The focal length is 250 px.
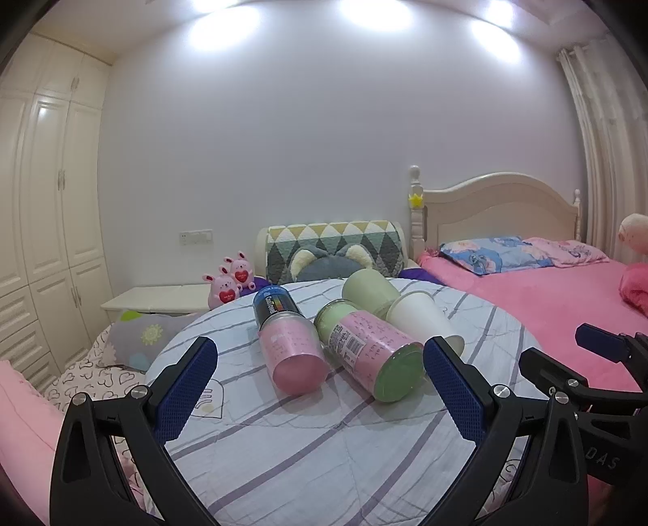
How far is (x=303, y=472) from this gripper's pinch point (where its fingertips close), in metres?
0.11

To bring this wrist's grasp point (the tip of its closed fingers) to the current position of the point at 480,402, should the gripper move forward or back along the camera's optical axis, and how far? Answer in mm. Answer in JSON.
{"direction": "back", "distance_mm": 71}

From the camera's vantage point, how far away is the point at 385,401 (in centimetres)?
19.8

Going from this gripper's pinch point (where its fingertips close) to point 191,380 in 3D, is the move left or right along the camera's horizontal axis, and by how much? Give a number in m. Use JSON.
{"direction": "left", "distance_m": 0.049}

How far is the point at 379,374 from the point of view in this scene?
189mm

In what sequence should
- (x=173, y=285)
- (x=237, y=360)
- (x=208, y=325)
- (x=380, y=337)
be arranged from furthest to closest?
(x=173, y=285), (x=208, y=325), (x=237, y=360), (x=380, y=337)

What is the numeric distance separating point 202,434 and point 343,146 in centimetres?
134.3

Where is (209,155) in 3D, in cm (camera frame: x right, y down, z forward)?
(-63.0, -63.9, 124.4)

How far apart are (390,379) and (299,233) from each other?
3.551 feet

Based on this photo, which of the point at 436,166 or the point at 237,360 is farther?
the point at 436,166

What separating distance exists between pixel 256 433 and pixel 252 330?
20.4 centimetres

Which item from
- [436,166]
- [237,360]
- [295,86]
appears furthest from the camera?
[436,166]

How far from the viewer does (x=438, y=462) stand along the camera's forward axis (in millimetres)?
125

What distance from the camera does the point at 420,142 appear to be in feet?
3.95

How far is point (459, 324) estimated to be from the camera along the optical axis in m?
0.32

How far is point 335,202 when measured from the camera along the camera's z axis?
131.0 centimetres

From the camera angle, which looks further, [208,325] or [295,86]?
[295,86]

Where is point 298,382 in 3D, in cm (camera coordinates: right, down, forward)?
(-1.9, 11.0, 21.9)

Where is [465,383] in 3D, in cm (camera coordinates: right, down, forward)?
(5.2, 4.1, 7.0)

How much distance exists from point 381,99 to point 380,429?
1.48 m

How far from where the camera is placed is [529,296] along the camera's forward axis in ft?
2.18

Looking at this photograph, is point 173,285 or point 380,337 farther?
point 173,285

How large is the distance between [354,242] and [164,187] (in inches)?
47.22

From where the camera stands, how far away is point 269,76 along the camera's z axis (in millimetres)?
1111

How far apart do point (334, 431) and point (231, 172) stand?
137.6 centimetres

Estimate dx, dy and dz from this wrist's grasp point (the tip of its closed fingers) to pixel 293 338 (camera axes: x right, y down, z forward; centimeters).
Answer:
(-2.4, 3.5, 10.6)

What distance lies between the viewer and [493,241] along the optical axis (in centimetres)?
120.5
